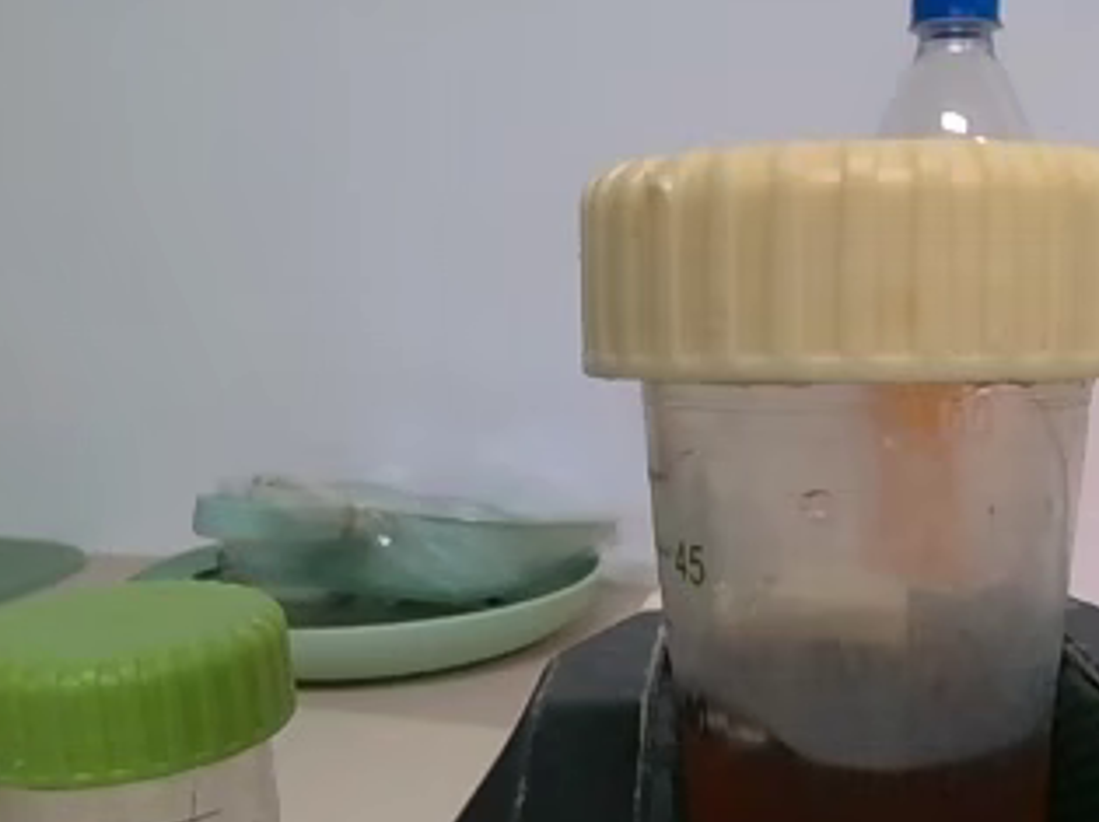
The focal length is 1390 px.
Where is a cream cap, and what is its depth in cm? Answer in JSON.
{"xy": [869, 260], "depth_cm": 6.9}
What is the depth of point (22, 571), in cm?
68.9
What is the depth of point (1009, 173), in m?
0.069
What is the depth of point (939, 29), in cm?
46.7
